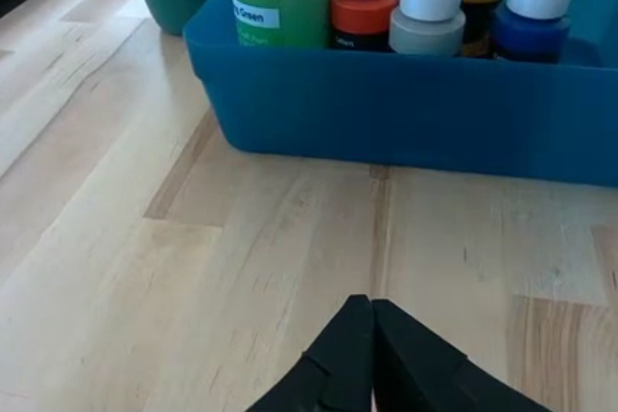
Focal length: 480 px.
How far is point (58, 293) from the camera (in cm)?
21.2
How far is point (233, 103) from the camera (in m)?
0.246
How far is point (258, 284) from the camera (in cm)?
21.3
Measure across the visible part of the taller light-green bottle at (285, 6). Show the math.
Physical size ≈ 4.5 cm
Edge pixels: (234, 6), (328, 6)
Size in pixels = 328 - 234 = 94 px
